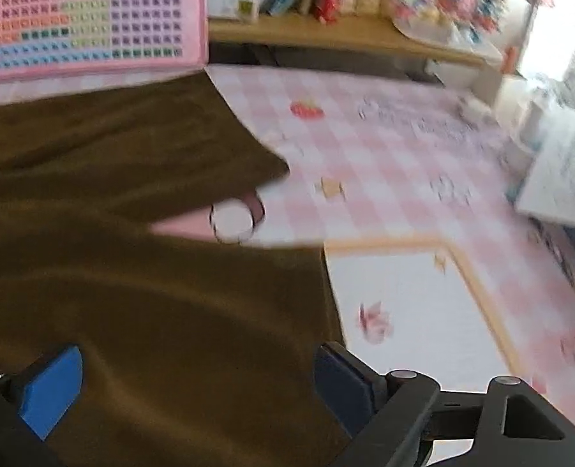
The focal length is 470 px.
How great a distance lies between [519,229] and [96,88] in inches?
18.30

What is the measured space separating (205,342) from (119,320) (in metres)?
0.05

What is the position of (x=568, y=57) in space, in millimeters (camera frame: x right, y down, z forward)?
(440, -259, 599)

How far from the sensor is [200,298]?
0.900 feet

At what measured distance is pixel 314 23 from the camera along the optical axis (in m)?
0.63

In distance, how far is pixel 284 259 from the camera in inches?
12.19

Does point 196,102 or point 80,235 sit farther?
point 196,102

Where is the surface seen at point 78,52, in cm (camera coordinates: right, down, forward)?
(-23.7, -21.5, 49.0)

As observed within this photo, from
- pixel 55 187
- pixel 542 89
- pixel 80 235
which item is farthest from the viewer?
pixel 542 89

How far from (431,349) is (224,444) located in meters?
0.15

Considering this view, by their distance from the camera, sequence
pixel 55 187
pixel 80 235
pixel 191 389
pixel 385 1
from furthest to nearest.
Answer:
1. pixel 385 1
2. pixel 55 187
3. pixel 80 235
4. pixel 191 389

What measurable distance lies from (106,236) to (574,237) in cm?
42.8

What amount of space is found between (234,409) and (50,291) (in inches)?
5.24

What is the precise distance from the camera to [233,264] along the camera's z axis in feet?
0.98

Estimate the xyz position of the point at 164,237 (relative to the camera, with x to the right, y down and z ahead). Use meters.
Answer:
(-0.081, 0.002, 0.305)

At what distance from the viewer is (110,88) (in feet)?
1.48

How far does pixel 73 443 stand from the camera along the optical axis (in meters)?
0.20

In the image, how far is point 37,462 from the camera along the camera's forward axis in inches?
2.21

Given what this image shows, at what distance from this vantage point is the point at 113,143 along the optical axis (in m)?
0.39

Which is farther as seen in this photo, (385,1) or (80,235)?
(385,1)

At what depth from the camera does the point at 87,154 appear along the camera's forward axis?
1.230 feet

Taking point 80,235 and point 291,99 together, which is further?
point 291,99

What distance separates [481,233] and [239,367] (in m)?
0.26
